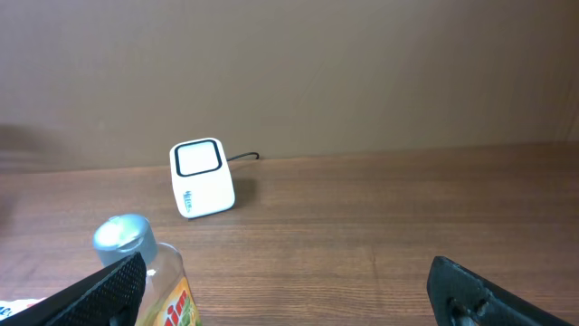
The real width of the white scanner is roughly 3.4 in.
